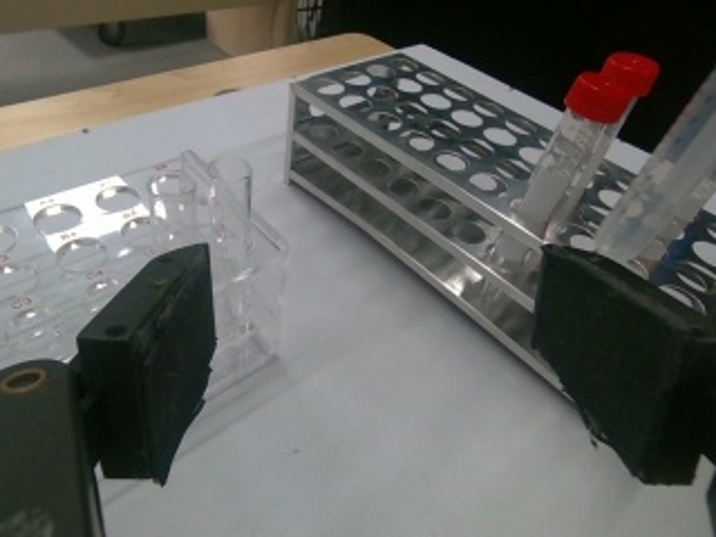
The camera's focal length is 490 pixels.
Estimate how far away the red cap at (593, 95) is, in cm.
17.5
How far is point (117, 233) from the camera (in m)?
0.186
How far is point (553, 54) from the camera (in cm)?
99.0
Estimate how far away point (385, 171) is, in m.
0.290
